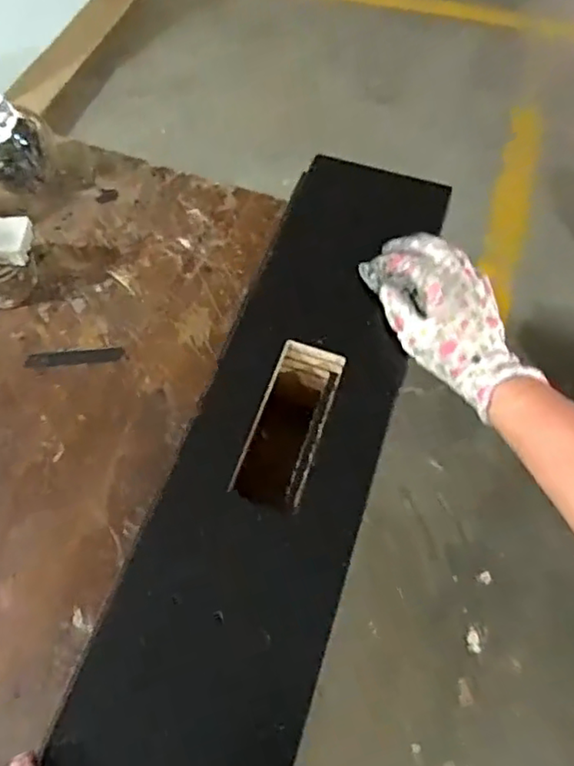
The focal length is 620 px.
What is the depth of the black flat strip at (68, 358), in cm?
62.5
